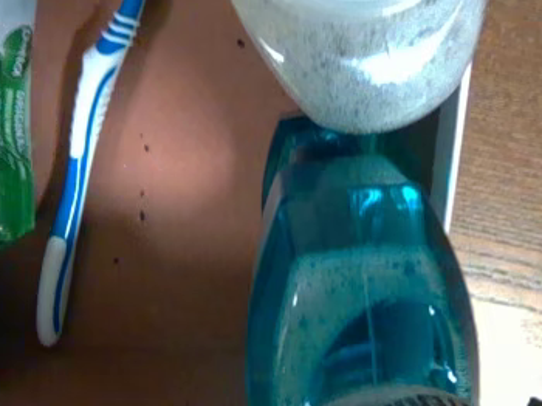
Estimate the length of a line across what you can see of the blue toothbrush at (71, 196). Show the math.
Physical size ≈ 13.2 cm
Opposite edges: (37, 331), (120, 2)
Size in the image = √((120 − 37)² + (331 − 2)²) = 339 px
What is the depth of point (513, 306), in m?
0.232
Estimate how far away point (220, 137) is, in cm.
18.9
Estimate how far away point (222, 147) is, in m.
0.191
